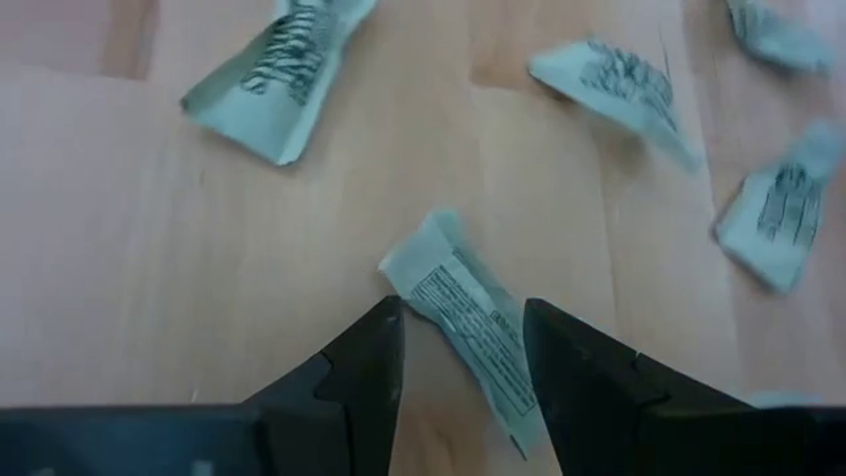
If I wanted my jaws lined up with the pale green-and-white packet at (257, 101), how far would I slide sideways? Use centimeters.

5.2 centimeters left

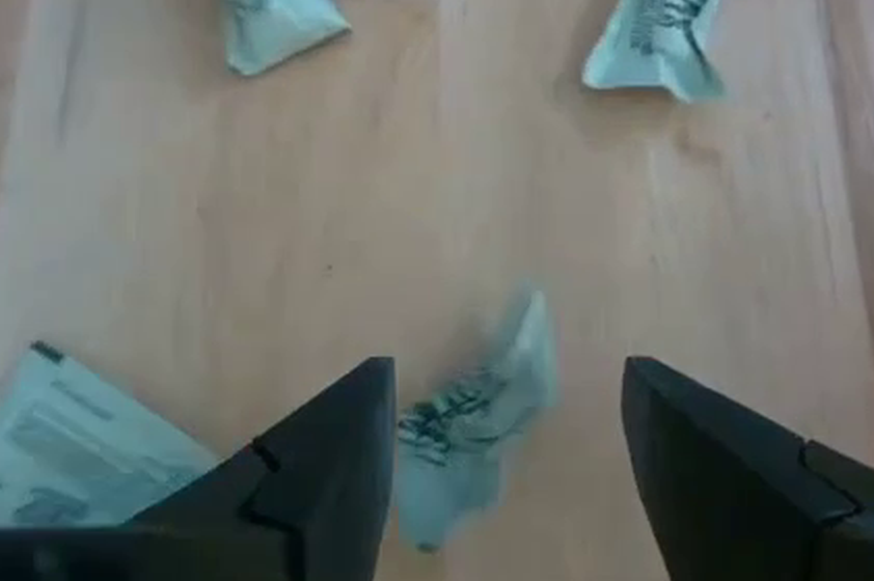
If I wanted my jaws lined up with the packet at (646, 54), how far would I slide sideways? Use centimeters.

2.9 centimeters right

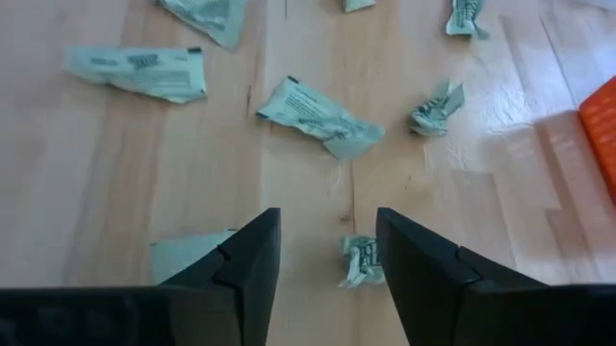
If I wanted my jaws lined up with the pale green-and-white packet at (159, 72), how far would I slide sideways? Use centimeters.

8.1 centimeters left

